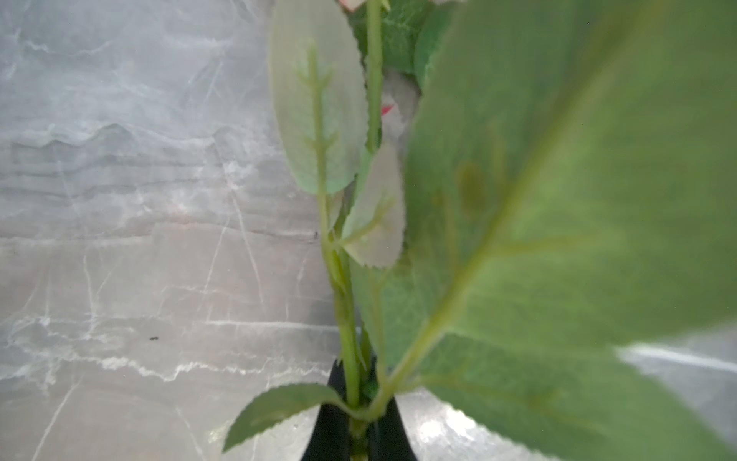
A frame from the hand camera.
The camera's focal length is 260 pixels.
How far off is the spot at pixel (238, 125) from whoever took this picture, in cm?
10 cm
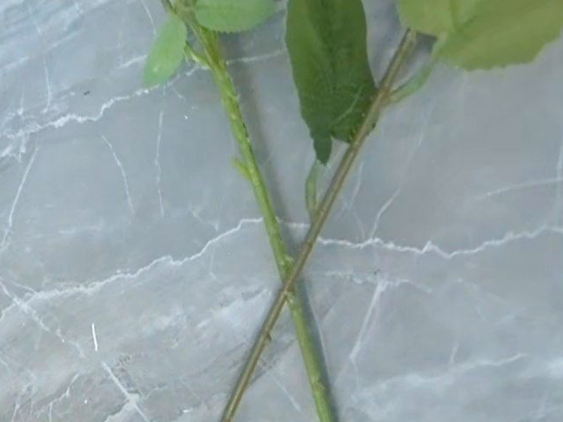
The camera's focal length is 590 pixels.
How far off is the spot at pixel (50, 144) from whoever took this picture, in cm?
30 cm
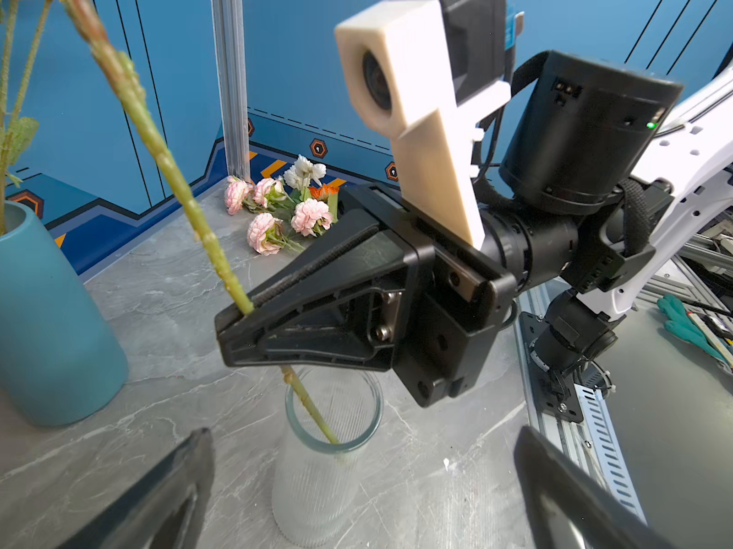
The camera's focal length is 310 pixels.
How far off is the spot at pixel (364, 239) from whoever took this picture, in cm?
14 cm
